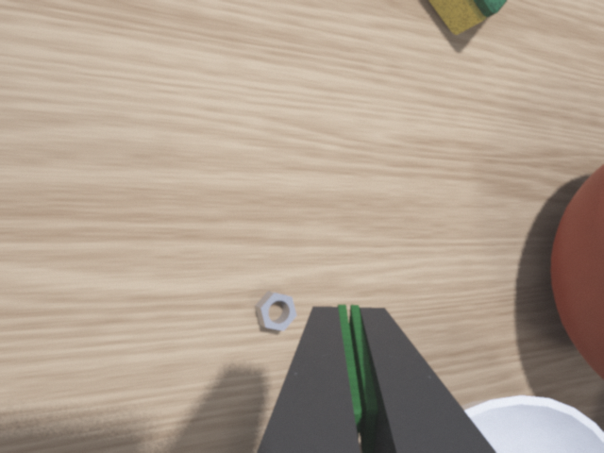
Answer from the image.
Query: Give me the in-plane correction for aiming the gripper at the point at (x=301, y=150).
Result: left 1.1 cm and up 1.5 cm
Query: tool tip to the nut @ (x=285, y=314), distance please
Result: 7.6 cm
Query: Estimate depth: the point at (x=320, y=231).
Result: 18.3 cm
Query: how far from the point at (x=597, y=48) are the gripper tips right now
Result: 25.7 cm
